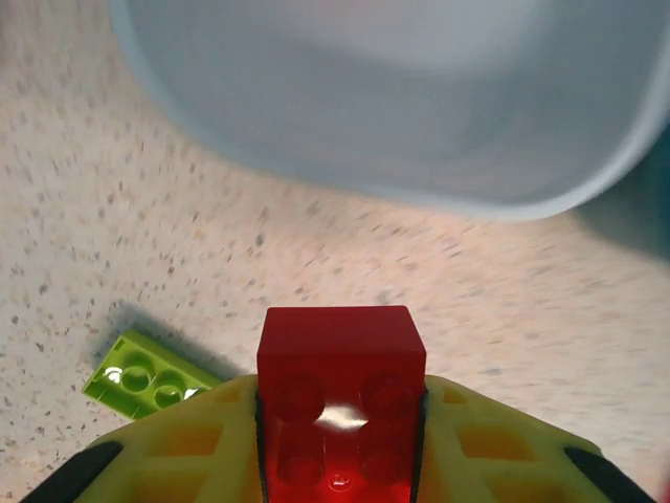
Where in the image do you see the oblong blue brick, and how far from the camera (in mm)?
Not in this picture
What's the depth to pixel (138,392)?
About 174 mm
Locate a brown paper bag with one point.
Not in this picture
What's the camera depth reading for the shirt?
Not in this picture
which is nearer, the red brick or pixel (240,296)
The red brick
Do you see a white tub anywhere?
Yes
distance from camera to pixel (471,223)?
About 192 mm
